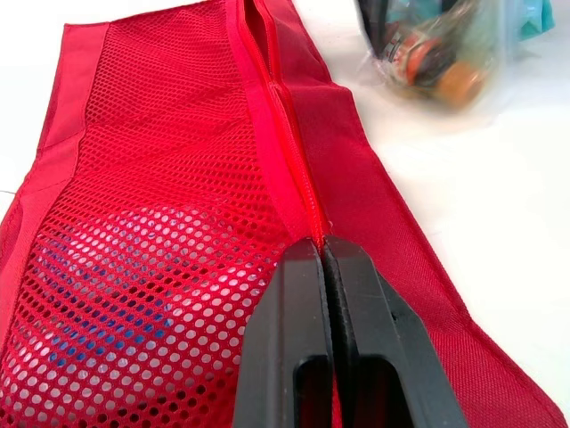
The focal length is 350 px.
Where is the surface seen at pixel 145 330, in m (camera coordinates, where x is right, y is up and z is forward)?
(-0.041, -0.033, 0.100)

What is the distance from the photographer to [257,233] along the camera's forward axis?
115mm

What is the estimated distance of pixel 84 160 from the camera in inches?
6.64

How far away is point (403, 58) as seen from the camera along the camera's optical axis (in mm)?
185

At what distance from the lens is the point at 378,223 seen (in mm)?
134

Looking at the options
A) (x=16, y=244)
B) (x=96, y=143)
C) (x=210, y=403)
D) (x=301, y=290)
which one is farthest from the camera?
(x=96, y=143)

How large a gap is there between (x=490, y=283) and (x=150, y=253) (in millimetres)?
116

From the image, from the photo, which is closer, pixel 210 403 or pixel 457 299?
pixel 210 403

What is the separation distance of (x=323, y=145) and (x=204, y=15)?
0.15m

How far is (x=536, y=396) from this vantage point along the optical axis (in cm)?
9.8

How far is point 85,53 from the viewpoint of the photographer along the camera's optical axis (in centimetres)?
23.4

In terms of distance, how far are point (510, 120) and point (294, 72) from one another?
4.32 inches

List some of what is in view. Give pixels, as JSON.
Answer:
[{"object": "red mesh pouch", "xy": [152, 178]}]

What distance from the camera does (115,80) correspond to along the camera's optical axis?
8.15 inches

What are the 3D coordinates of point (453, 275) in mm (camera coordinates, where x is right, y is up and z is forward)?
(59, -21, 122)

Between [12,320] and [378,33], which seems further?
[378,33]

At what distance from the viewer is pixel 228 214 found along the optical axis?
123 millimetres
